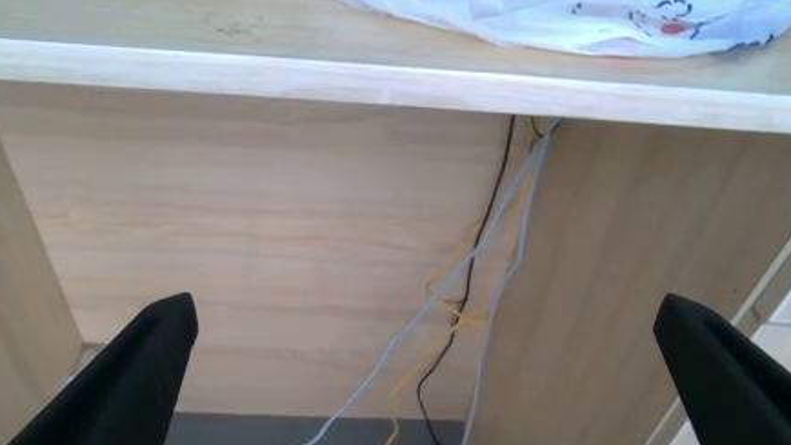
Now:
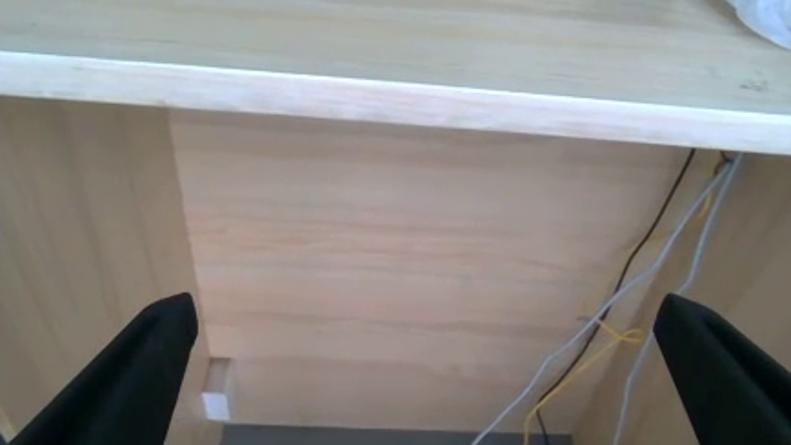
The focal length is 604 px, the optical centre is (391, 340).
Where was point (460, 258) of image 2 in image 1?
[305, 240]
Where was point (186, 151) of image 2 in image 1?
[12, 135]
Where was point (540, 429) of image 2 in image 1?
[422, 415]
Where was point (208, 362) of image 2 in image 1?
[80, 347]
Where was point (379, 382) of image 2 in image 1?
[255, 366]
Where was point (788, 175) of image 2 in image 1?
[580, 149]
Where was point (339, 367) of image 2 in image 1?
[211, 351]
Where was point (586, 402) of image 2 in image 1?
[468, 388]
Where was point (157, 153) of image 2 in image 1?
out of view
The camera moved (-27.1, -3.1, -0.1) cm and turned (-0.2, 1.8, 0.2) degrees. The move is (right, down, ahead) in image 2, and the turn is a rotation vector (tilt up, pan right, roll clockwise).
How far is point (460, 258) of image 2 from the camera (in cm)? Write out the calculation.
In image 1: (305, 240)
Lens distortion: small
Corrected for the turn = (305, 240) rotated by (0.2, -1.8, -0.2) degrees = (285, 238)
Disparity in x = 285 - 460 = -175 px
Pixels from centre = 285 - 391 = -106 px
Depth = (focal length * move right - pixels from centre * move ahead) / disparity = (604 * (-27.1) - (-106) * (-0.1)) / (-175) = (-16368.4 - 10.6) / (-175) = -16379 / (-175) = 93.6 cm
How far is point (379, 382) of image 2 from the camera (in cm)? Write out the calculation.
In image 1: (255, 366)
Lens distortion: small
Corrected for the turn = (255, 366) rotated by (0.2, -1.8, -0.2) degrees = (235, 365)
Disparity in x = 235 - 379 = -144 px
Pixels from centre = 235 - 391 = -156 px
Depth = (focal length * move right - pixels from centre * move ahead) / disparity = (604 * (-27.1) - (-156) * (-0.1)) / (-144) = (-16368.4 - 15.6) / (-144) = -16384 / (-144) = 113.8 cm
